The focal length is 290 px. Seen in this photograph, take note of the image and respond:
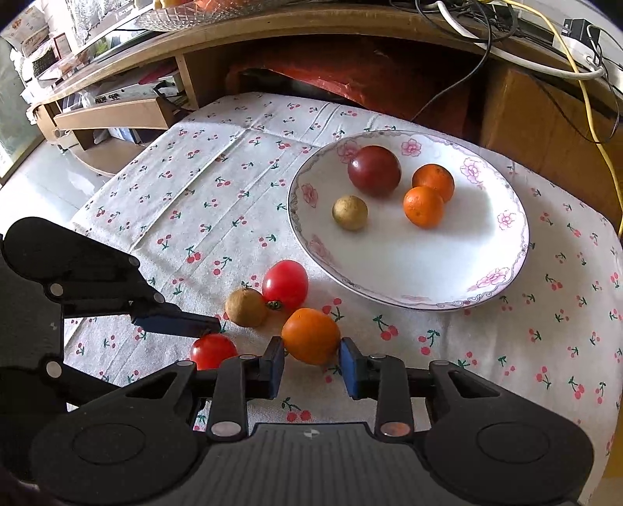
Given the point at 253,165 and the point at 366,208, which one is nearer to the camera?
the point at 366,208

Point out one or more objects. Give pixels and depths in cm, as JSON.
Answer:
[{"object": "orange fruit", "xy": [310, 335], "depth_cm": 14.6}, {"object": "wooden desk", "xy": [350, 30], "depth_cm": 20.8}]

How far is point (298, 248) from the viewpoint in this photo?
0.219m

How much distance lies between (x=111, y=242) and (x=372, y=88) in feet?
1.117

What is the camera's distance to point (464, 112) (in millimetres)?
326

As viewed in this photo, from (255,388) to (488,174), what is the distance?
0.237 meters

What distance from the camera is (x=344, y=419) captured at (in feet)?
0.494

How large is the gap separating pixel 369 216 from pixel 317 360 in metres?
0.123

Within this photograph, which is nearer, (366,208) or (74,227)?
(366,208)

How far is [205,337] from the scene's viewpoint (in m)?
0.162

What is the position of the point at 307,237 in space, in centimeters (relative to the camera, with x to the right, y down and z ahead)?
(-0.4, -2.4, 18.7)

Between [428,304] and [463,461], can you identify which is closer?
[463,461]

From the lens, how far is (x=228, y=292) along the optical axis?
20.3 centimetres

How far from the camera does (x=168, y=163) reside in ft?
0.957

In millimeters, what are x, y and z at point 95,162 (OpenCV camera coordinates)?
(-642, -332, 625)

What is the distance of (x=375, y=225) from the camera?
0.215 meters

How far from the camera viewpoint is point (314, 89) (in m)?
0.327

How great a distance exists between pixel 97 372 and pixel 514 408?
0.813 feet
